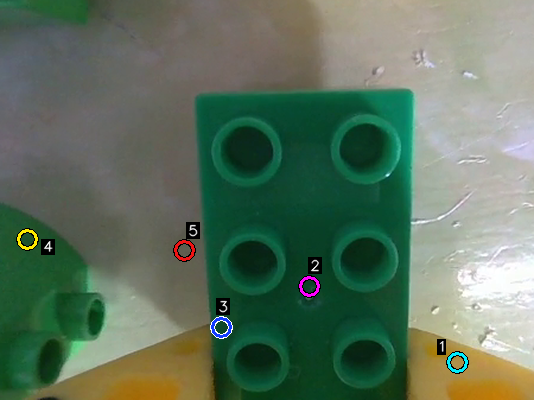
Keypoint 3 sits 77 millimeters from the camera.
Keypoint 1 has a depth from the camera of 74 millimeters.
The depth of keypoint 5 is 100 millimeters.
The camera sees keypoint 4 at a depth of 95 millimeters.
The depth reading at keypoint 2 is 74 millimeters.
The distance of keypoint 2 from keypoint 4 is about 58 millimeters.
